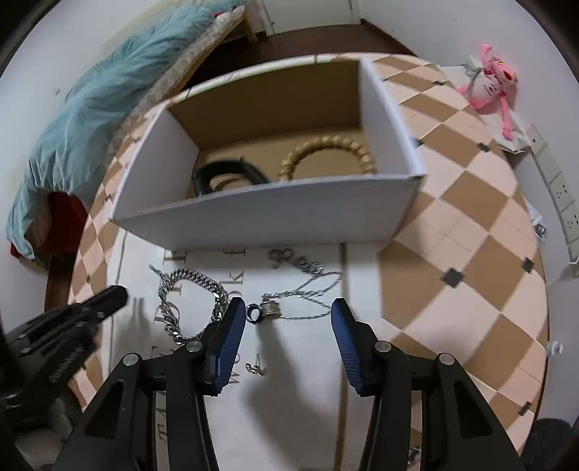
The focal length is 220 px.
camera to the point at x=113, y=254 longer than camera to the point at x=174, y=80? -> no
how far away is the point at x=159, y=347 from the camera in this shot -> 14.9 cm
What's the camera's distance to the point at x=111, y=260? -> 19.9 cm
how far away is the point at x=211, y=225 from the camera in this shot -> 12.2 cm
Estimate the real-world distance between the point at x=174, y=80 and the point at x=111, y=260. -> 62.2 cm
